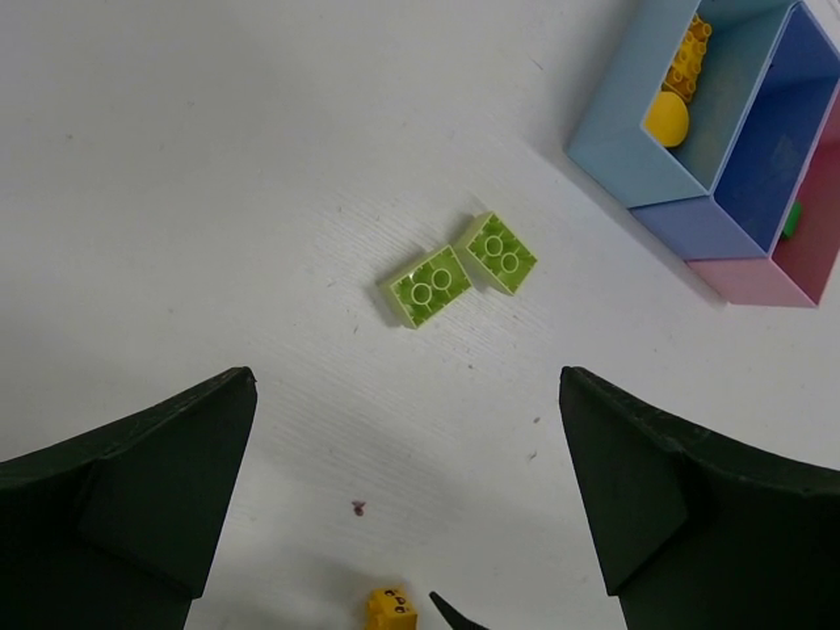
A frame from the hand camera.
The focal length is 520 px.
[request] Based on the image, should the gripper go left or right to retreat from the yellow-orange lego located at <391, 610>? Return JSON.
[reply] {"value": "right"}
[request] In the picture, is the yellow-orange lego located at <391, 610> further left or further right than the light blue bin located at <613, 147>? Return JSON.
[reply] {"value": "left"}
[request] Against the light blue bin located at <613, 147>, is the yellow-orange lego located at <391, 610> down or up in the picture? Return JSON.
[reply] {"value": "down"}
